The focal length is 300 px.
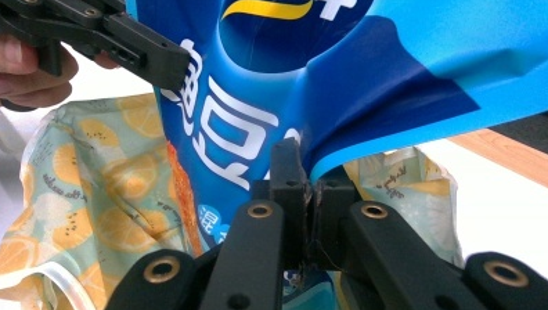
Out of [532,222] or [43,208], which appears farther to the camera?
[532,222]

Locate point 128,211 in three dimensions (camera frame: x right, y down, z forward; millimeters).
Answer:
(-112, 43, 230)

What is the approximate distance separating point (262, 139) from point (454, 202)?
112 millimetres

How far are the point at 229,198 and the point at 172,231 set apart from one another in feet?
0.456

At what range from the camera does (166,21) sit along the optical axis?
14.1cm

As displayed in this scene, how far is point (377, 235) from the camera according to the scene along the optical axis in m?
0.063

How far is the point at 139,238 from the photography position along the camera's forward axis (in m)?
0.202

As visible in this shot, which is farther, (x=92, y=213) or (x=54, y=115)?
(x=54, y=115)

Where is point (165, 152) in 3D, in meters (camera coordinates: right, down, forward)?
(-0.093, -0.002, 0.255)

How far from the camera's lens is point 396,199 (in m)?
0.156

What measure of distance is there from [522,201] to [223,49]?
315 millimetres

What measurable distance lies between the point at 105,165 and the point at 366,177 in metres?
0.190

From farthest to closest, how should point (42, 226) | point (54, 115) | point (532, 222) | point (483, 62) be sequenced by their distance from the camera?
point (532, 222) → point (54, 115) → point (42, 226) → point (483, 62)

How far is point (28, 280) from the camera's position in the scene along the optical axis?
14.7 cm

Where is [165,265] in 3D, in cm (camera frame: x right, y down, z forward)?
(-2.1, 2.2, 5.9)

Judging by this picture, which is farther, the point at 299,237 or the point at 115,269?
the point at 115,269

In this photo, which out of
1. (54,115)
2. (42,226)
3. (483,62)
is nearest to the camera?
(483,62)

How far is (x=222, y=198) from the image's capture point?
0.391 feet

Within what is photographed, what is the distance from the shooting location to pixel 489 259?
57mm

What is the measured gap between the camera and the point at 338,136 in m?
0.078

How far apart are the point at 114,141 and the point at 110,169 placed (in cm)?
2.2

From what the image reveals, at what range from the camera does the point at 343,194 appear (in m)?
0.079

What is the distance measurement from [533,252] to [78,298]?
32.2cm
